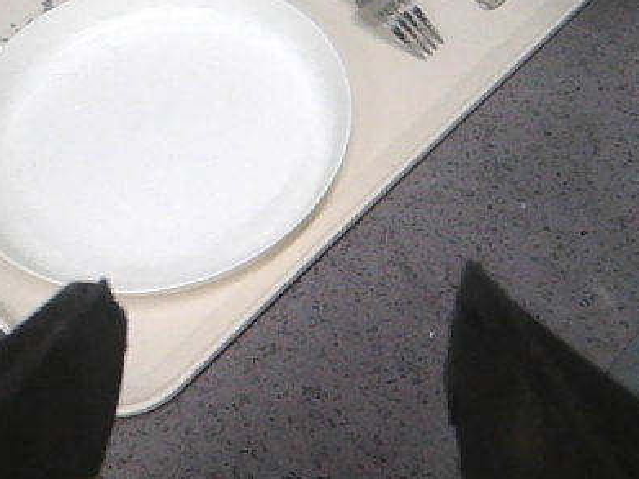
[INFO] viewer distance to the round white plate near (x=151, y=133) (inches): 14.9
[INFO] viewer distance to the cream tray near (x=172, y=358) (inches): 12.8
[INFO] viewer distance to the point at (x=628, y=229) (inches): 13.8
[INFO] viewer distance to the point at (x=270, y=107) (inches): 15.0
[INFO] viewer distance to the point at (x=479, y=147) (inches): 14.7
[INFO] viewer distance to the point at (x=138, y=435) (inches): 12.3
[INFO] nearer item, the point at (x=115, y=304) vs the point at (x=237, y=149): point at (x=115, y=304)
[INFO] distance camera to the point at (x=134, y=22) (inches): 16.2
